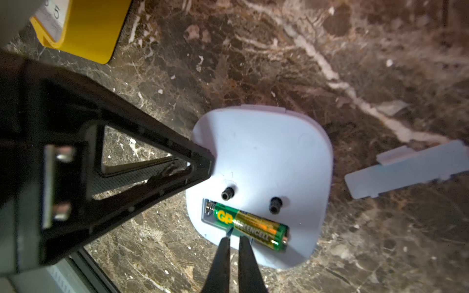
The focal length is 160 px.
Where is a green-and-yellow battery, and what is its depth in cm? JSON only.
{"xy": [269, 232], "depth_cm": 9.3}
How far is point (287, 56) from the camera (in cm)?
11.8
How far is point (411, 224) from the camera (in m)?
0.103
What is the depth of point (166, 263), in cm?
19.4
